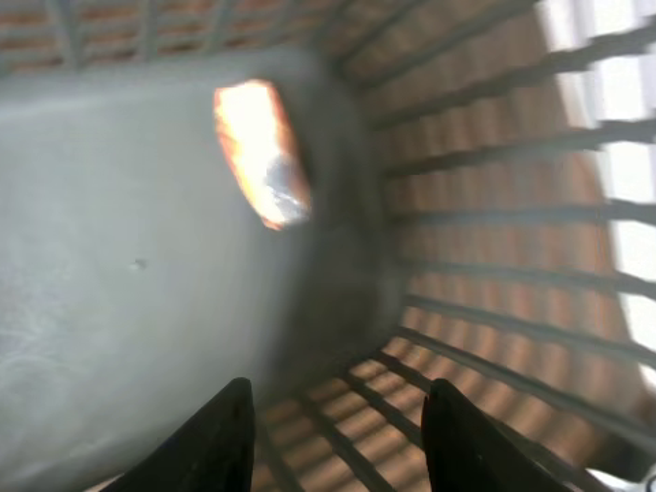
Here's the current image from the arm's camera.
> Would you say the spot at [254, 379] sits under 60 cm away from the camera? (yes/no)
Yes
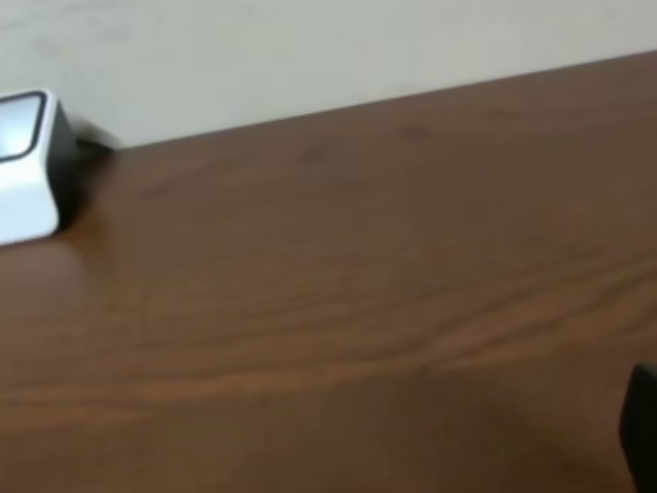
> Would you say the spot at [20, 343] sits under 20 cm away from the camera? (yes/no)
No
